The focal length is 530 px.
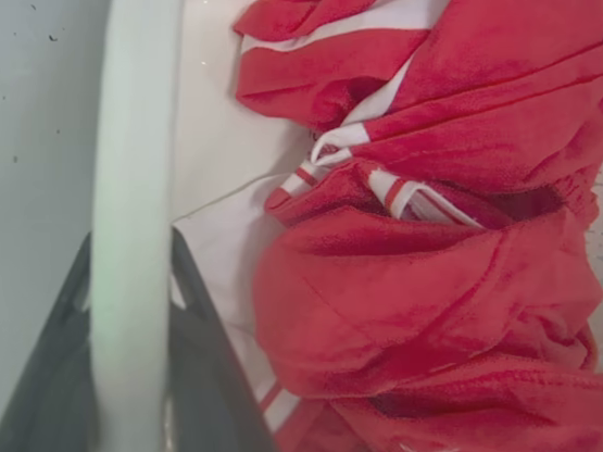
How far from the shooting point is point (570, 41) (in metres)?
0.266

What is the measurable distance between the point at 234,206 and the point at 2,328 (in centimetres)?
13.2

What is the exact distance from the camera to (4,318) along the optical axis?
0.236 m

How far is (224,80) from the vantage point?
0.273 metres

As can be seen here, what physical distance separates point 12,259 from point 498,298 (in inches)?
8.59

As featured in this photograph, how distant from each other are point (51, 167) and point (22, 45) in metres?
0.063

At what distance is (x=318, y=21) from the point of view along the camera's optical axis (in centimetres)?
26.2

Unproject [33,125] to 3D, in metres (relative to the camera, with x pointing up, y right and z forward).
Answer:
(0.051, -0.131, 0.242)

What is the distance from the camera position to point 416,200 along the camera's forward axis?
10.17 inches

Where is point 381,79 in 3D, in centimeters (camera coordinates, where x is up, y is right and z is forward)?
(6.8, 3.6, 26.5)

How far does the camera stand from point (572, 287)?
0.867ft

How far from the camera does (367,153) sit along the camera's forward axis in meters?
0.261

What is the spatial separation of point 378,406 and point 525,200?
0.379ft

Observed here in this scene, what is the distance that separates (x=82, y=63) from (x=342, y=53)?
0.410 ft

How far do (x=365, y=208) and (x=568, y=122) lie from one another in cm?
9.4

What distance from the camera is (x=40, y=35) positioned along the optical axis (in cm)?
23.6

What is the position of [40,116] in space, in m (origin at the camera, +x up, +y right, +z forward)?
(0.055, -0.127, 0.242)

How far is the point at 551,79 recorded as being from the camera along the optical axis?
26.6 centimetres
